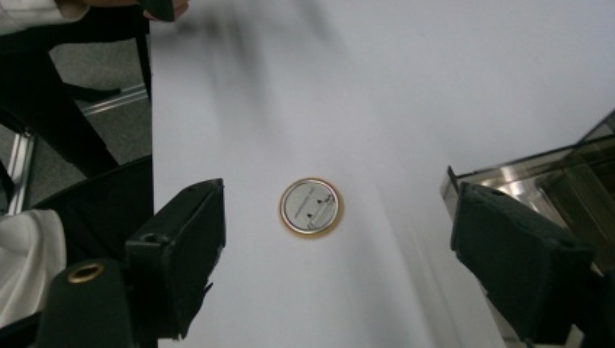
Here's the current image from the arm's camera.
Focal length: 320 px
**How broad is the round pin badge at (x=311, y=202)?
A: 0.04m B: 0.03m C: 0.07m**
A

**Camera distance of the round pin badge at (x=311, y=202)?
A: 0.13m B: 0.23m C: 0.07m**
B

